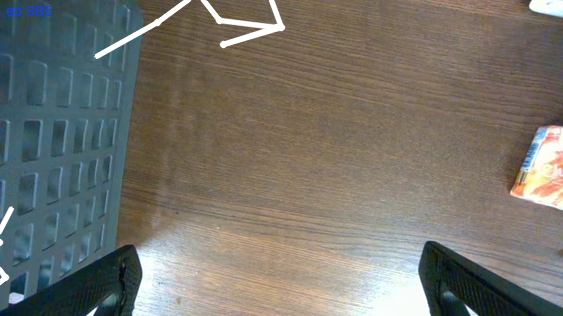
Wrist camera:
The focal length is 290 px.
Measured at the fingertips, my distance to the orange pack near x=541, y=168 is 31.1 centimeters.
